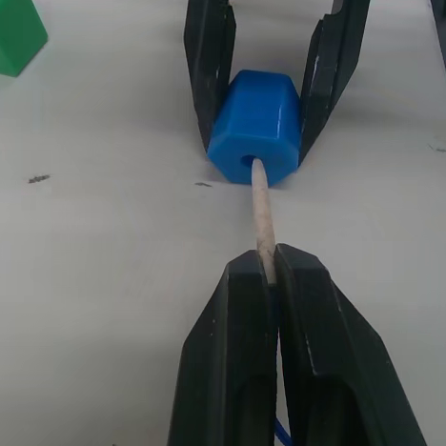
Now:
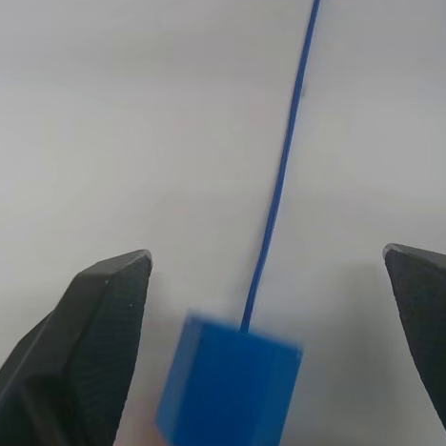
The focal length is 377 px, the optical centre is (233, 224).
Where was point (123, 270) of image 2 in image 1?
on the gripper
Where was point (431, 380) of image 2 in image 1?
on the gripper
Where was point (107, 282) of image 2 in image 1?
on the gripper
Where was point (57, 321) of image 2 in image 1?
on the gripper
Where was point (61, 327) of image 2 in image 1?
on the gripper
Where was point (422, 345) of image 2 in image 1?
on the gripper
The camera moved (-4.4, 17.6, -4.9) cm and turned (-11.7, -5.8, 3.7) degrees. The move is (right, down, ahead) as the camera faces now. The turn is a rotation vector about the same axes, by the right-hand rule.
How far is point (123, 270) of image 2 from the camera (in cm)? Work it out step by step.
In image 1: it moves with the camera, so can't triangulate
Depth by eye ~ 8.1 cm
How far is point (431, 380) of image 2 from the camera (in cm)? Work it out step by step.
In image 1: it moves with the camera, so can't triangulate
Depth by eye ~ 7.8 cm
